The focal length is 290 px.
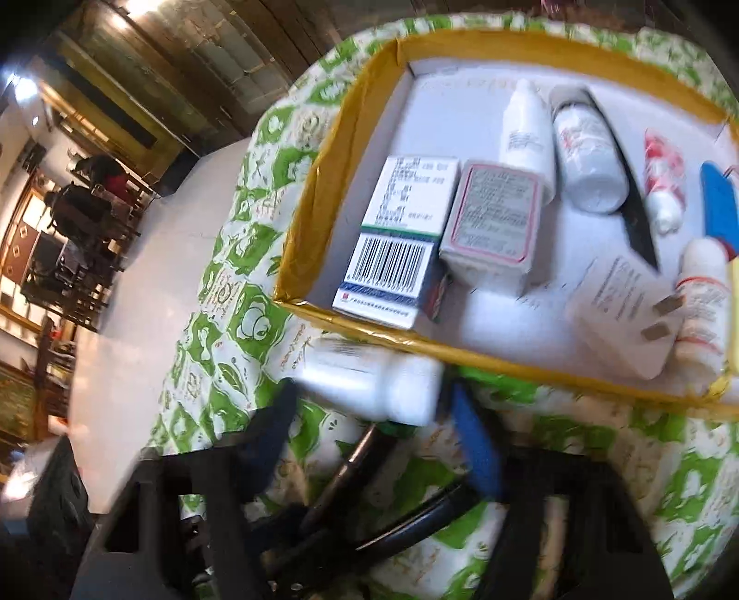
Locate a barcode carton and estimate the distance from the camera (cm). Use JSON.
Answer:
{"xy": [393, 259], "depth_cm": 10.4}

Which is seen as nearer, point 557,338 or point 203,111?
point 557,338

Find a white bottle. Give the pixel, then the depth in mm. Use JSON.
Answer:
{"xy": [370, 383], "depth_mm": 105}

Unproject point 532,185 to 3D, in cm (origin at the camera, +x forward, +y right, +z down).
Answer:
(8.9, 6.2, -4.9)

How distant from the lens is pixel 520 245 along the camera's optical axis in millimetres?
88

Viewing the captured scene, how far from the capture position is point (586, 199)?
97 mm

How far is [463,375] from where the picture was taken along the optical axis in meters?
0.110

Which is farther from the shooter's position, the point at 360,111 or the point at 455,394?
the point at 360,111

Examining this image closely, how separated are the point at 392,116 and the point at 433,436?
19.6cm

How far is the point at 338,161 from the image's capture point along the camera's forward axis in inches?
5.36

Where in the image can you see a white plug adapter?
(619,314)

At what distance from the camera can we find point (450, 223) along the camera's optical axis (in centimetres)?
9.8

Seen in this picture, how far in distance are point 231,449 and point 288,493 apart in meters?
0.085

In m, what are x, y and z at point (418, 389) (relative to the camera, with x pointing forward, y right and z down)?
(0.101, 0.017, 0.028)

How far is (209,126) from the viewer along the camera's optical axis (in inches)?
57.60

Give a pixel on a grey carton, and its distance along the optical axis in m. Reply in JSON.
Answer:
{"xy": [490, 222], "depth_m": 0.093}

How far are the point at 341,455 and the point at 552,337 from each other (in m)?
0.111

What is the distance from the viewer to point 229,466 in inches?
2.45

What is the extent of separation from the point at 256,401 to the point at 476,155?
18.7 cm

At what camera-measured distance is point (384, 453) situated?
0.118 metres

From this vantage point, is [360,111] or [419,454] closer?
[419,454]
